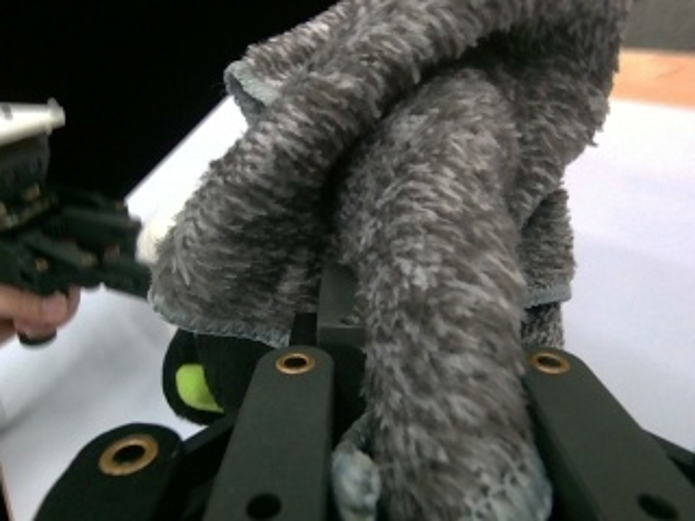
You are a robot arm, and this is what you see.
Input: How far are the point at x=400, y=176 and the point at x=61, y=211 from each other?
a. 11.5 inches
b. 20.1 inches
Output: a.
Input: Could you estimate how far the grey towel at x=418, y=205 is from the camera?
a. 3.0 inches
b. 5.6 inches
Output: a.
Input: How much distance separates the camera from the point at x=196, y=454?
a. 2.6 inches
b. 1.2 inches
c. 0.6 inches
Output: a.
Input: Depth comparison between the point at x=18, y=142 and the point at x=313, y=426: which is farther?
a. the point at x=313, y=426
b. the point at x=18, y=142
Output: b.
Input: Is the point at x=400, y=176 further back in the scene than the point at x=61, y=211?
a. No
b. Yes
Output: a.
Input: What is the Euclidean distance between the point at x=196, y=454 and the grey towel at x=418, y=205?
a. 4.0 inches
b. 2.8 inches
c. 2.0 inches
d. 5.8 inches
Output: c.
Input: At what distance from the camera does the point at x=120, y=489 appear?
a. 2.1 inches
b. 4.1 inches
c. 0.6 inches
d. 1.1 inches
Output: a.
